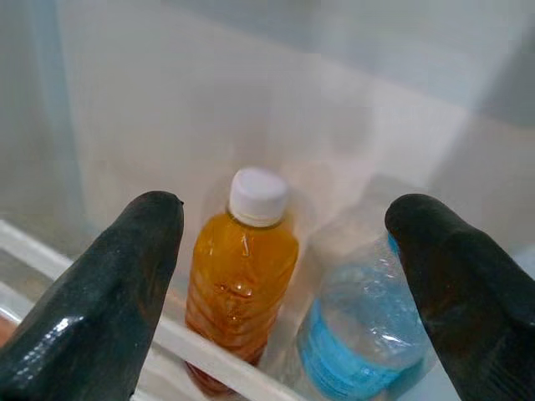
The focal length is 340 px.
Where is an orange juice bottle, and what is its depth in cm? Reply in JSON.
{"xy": [242, 276], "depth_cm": 16.3}
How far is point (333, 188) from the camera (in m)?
0.182
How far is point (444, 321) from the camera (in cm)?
7.6
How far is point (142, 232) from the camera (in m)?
0.073
